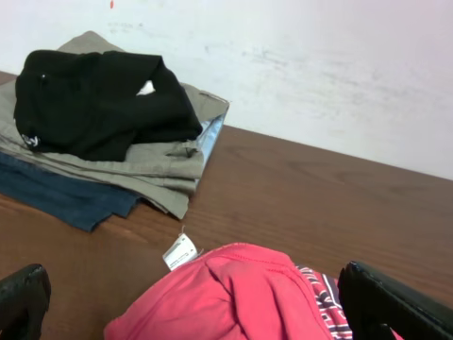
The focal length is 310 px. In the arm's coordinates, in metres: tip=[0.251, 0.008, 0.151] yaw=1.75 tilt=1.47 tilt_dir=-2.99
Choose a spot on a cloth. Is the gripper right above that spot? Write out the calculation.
Cloth: pixel (81, 202)
Spot straight below the gripper: below the picture
Offset right in the picture: about -0.088 m
Offset up in the picture: about 0.194 m
Picture right, in the arm's axes = (cos(yaw), sin(yaw)) = (cos(1.75), sin(1.75)) = (-0.178, 0.984)
Picture up, in the arm's axes = (-sin(yaw), cos(yaw)) = (-0.984, -0.178)
Move = offset right * picture right + offset up * picture up = -0.088 * (-0.178, 0.984) + 0.194 * (-0.984, -0.178) = (-0.175, -0.121) m
Target = tip + move = (0.251, 0.008) + (-0.175, -0.121) = (0.076, -0.113) m
Distance to move = sqrt((-0.175)^2 + (-0.121)^2) = 0.213 m
Lined up (within 0.02 m)? 0.213 >= 0.02, so no
